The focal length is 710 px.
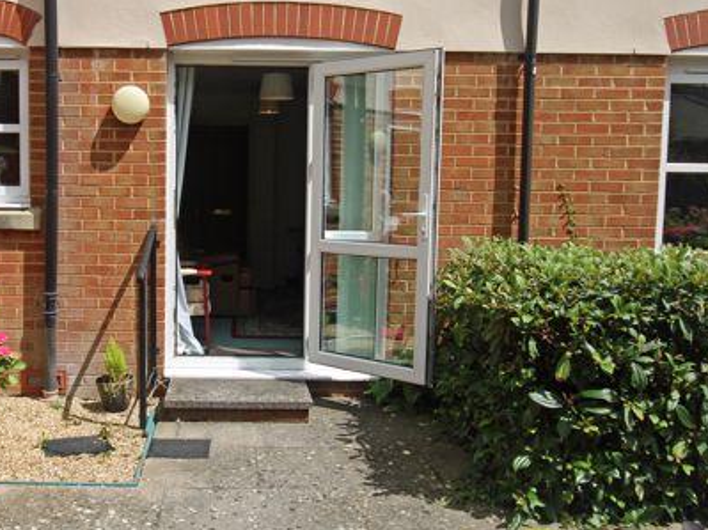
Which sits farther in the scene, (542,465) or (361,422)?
(361,422)

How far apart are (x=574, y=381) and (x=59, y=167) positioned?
3.54m

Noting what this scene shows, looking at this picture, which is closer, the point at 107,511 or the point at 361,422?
the point at 107,511

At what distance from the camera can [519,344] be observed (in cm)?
369

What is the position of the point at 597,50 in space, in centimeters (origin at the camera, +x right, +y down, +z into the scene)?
(165, -148, 493)

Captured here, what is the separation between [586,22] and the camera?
4.90m

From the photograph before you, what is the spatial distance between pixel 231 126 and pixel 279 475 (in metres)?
6.74

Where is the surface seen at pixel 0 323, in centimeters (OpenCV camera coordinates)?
(-251, 41, 485)

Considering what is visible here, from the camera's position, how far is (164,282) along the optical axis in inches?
197

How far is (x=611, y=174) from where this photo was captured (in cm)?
506

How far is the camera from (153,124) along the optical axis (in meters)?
4.79

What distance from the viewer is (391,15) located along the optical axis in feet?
15.7

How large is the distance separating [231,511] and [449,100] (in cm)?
301

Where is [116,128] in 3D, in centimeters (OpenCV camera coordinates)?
(-167, -96, 477)

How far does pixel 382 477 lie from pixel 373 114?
2.37 metres

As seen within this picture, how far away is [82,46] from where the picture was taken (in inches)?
184

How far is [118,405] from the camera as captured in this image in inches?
185

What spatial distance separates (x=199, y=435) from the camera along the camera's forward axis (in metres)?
4.44

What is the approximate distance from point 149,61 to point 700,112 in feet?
12.7

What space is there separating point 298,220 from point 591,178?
209 inches

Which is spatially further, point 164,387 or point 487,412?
point 164,387
